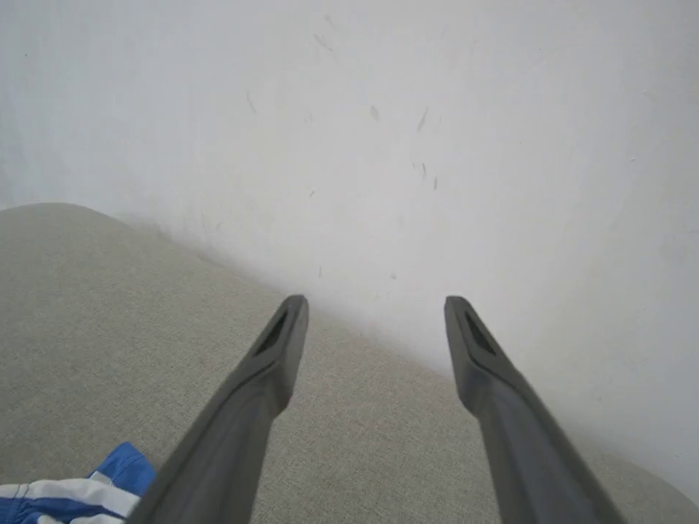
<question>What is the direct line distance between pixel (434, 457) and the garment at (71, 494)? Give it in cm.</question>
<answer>27.7</answer>
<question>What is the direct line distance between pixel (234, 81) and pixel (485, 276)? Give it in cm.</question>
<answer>41.1</answer>
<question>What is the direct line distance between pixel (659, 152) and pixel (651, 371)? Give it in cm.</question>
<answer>25.3</answer>
